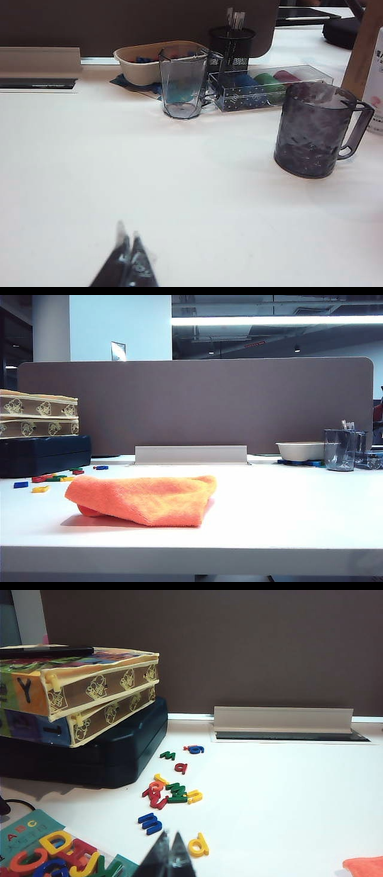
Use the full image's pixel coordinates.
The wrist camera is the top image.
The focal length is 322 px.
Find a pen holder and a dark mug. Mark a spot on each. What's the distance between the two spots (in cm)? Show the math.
Pen holder: at (233, 42), depth ≈ 61.7 cm
Dark mug: at (316, 130), depth ≈ 36.8 cm
Offset in the image plane ≈ 16.1 cm
Depth offset = 61.7 − 36.8 = 24.9 cm
Total distance = √(offset in the image plane² + depth offset²) = √(16.1² + 24.9²) = 29.7 cm
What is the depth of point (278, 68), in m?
0.616
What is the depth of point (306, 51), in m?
0.846
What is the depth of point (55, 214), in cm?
34.1
